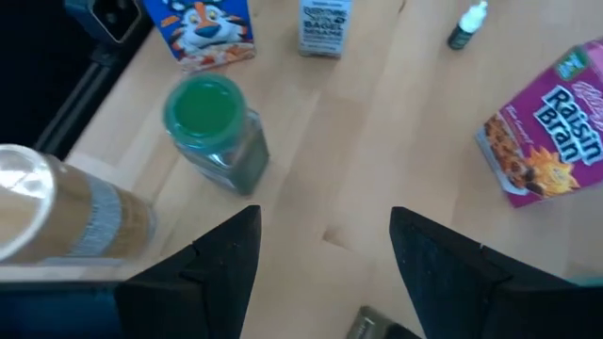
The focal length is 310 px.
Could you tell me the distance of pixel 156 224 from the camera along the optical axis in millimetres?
249

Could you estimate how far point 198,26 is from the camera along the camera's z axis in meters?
0.244

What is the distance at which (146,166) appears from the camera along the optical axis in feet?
0.868

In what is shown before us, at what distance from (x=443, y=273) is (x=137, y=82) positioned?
30.8 cm

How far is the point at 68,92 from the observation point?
290 mm

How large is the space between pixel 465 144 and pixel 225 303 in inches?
10.48

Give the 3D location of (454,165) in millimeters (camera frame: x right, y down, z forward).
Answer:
(135, -3, 266)

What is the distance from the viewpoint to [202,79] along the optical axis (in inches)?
6.57

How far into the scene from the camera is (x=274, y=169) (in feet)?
0.865

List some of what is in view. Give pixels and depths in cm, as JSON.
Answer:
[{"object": "green-lidded jar", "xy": [217, 132], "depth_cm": 15.9}, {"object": "cork-banded jar", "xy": [65, 221], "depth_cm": 15.2}]

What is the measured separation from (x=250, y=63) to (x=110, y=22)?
0.126m

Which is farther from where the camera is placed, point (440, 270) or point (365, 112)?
point (365, 112)

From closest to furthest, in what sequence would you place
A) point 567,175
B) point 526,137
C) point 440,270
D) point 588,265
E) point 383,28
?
point 440,270
point 567,175
point 526,137
point 588,265
point 383,28

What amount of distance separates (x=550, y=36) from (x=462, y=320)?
0.366m

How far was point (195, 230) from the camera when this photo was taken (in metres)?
0.248

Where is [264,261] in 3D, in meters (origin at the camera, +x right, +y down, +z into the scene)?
(-0.028, 0.073, 0.240)

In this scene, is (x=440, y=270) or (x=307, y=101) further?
(x=307, y=101)

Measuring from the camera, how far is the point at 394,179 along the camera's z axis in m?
0.261
